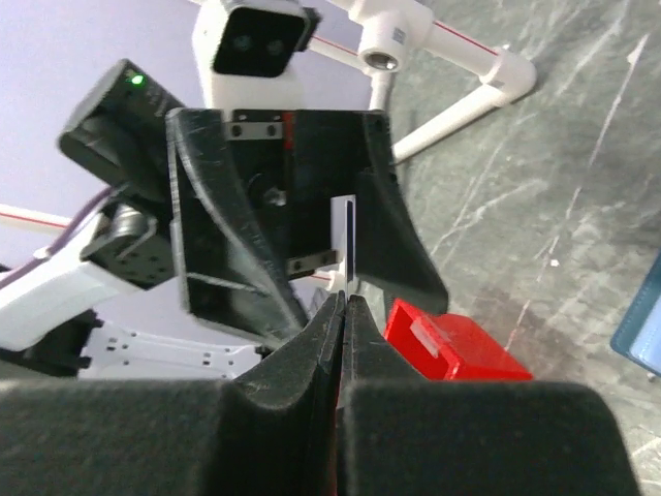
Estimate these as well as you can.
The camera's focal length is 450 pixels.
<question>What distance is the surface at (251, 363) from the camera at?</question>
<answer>The surface at (251, 363) has a depth from the camera of 0.589 m.</answer>
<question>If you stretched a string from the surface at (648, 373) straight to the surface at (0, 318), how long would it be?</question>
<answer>A straight line from the surface at (648, 373) to the surface at (0, 318) would be 0.502 m long.</answer>
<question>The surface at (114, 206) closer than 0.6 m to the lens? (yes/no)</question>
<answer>Yes.</answer>
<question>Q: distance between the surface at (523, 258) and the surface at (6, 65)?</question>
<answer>The surface at (523, 258) and the surface at (6, 65) sit about 0.742 m from each other.</answer>
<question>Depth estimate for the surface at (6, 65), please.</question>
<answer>The surface at (6, 65) lies at roughly 0.668 m from the camera.</answer>
